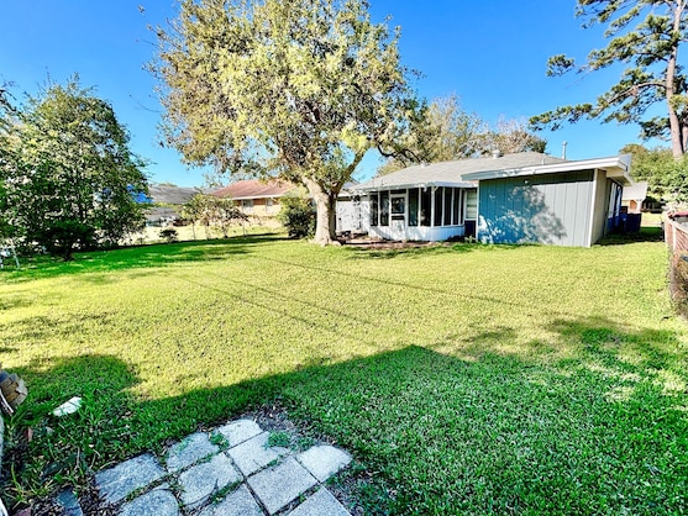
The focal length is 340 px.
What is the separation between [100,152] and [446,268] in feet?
51.8

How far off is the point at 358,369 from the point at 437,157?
26.9 m

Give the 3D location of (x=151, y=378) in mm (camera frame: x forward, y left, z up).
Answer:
(3243, 1872, -1176)

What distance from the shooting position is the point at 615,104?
16.1 metres

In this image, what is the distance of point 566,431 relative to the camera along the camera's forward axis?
2.22 metres

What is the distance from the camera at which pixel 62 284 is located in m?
7.47

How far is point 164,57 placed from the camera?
460 inches

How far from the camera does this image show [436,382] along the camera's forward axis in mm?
2941

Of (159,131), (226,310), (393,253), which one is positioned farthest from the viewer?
(159,131)

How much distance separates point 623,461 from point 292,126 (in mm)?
9702

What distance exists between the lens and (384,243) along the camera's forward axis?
1342 cm

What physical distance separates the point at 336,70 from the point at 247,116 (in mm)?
2657

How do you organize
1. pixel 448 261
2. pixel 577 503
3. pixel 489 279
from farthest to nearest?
pixel 448 261 > pixel 489 279 > pixel 577 503

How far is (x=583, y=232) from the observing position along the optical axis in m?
10.6

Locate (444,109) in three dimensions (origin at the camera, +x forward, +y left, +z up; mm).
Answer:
(26664, -7896, 11657)

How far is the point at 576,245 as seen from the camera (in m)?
10.8

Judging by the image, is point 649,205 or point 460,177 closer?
point 460,177

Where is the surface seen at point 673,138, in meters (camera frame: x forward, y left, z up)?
(14.88, -14.63, 5.26)

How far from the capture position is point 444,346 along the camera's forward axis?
3714mm

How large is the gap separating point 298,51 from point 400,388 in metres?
8.70

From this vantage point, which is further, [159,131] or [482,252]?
[159,131]

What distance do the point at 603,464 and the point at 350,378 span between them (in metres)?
1.88

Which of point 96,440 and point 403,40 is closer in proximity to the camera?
point 96,440
